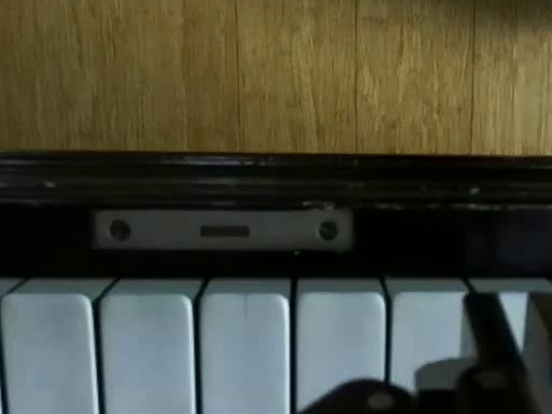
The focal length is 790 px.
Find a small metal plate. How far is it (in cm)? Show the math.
Location: (129, 229)
Edges: (94, 231), (353, 231)
Span in the image = 353 − 94 = 259 px
Actual span ≈ 6.8 cm
Depth = focal length × actual span / span in the image = 790 × 6.8 / 259 = 20.7 cm
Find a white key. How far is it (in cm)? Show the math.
Location: (149, 304)
Edges: (104, 392), (195, 392)
Span in the image = 195 − 104 = 91 px
Actual span ≈ 2.2 cm
Depth = focal length × actual span / span in the image = 790 × 2.2 / 91 = 19.1 cm
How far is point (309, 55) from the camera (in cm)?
89.5
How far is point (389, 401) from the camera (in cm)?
11.9
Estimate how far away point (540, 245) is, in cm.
21.7
